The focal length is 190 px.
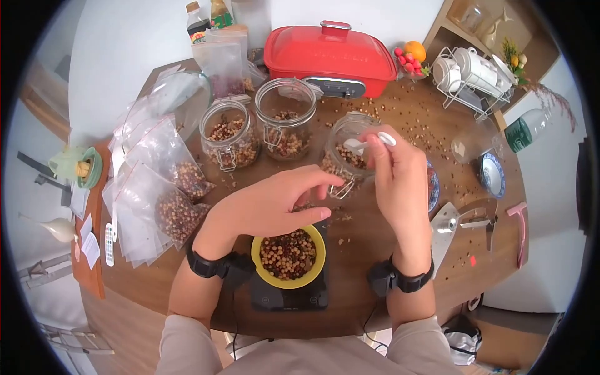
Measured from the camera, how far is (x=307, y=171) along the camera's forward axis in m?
0.232

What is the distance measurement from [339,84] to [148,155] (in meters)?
0.420

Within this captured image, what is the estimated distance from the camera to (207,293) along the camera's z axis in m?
0.223

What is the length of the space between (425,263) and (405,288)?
4.8cm

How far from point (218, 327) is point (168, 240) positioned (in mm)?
211

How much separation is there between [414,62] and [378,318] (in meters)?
0.664

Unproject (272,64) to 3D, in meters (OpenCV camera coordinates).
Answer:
(-0.061, -0.276, 0.364)

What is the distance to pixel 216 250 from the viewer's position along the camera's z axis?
0.207 m

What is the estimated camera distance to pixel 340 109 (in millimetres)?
444

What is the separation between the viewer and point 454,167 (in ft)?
1.339

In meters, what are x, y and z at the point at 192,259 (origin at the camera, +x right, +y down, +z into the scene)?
(-0.138, 0.093, 0.207)

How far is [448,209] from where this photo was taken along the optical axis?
370 millimetres

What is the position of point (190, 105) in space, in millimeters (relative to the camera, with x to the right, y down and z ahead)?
(-299, -224, 429)

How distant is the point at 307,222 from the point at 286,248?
114mm

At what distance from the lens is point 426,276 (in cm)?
20.1

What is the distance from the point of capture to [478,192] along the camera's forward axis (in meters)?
0.392

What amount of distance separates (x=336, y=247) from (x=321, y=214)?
0.535ft

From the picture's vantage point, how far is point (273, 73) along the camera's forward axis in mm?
387
